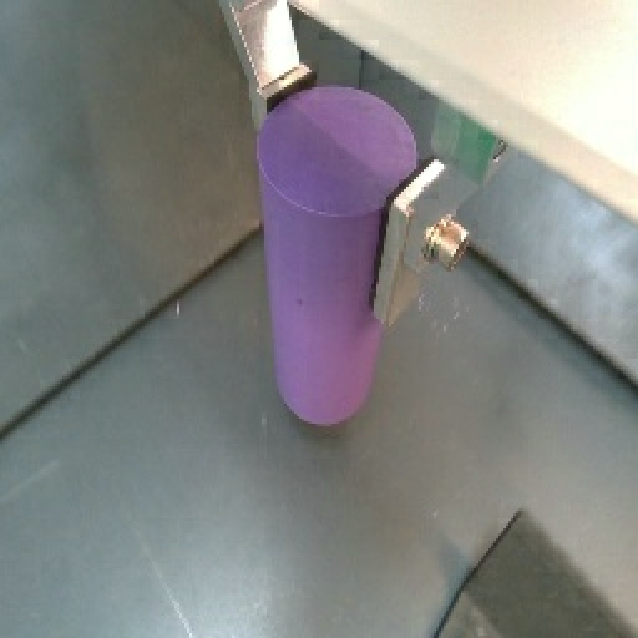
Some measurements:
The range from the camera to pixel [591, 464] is 22.1 cm.
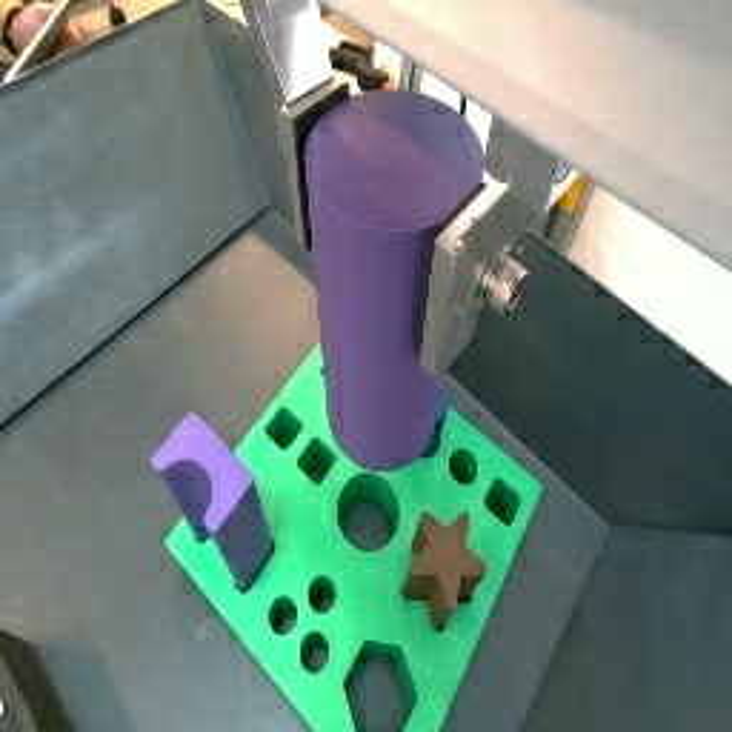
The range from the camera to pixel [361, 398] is 16.1 cm.
